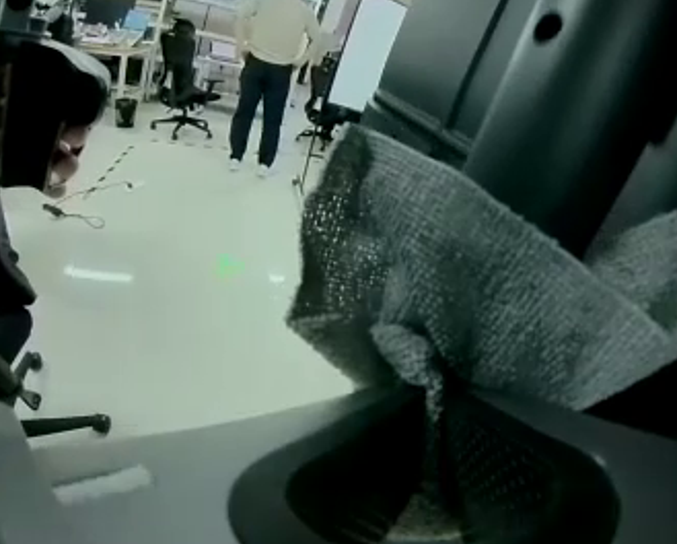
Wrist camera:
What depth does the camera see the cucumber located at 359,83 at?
not found
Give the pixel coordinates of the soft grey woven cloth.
476,289
